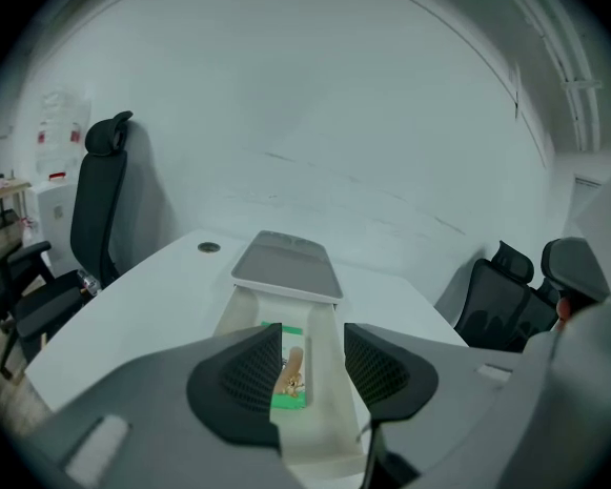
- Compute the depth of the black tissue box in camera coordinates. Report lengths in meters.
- I don't see a black tissue box.
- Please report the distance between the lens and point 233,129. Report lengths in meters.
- The range from the camera to point 233,129 is 0.430 m.
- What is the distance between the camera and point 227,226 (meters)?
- From the lens, point 227,226 is about 0.549 m away.
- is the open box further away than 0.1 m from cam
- Yes
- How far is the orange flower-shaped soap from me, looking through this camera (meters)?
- No orange flower-shaped soap in view, so I can't say.
